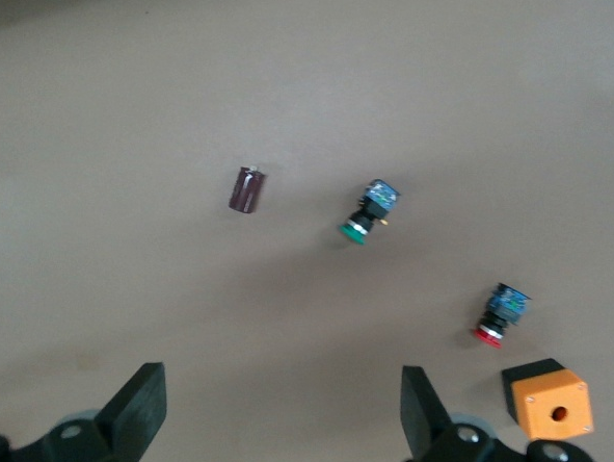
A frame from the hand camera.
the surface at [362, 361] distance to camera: 55 centimetres
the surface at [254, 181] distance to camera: 48 centimetres
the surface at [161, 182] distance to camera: 50 centimetres
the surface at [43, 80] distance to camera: 48 centimetres
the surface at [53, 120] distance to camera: 49 centimetres
